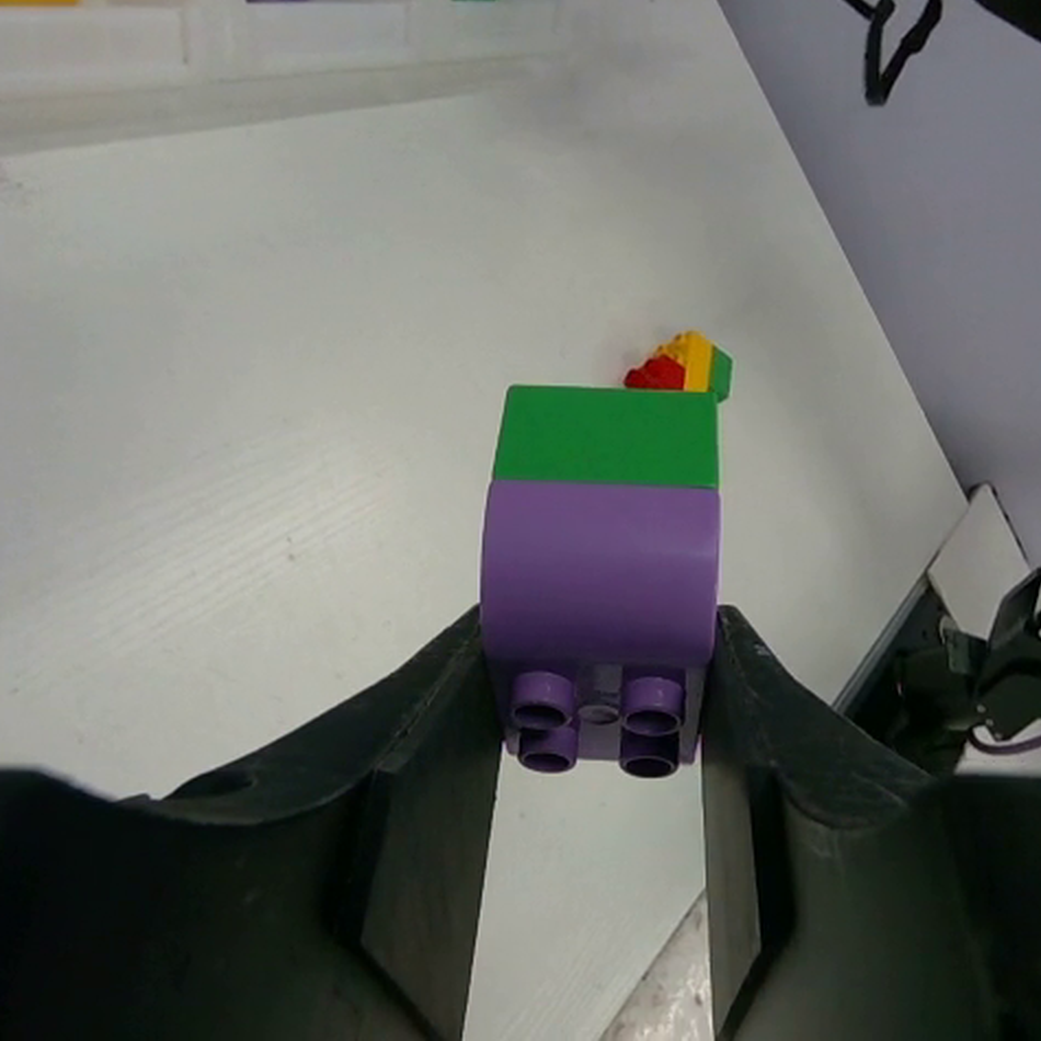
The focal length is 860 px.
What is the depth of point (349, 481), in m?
0.379
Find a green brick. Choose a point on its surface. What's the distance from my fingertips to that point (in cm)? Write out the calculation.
Where the fingertips would meet: at (595, 625), depth: about 14.9 cm
Green brick: at (559, 432), depth: about 12.1 cm
Ahead = object depth - fingertip depth = 12.1 - 14.9 = -2.8 cm
Right of the fingertips: about -0.4 cm
Down from the fingertips: about -3.0 cm
Distance = sqrt(ahead^2 + right^2 + down^2) = sqrt((-2.8)^2 + (-0.4)^2 + (-3.0)^2) = 4.1 cm
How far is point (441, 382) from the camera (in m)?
0.427
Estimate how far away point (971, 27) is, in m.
0.675
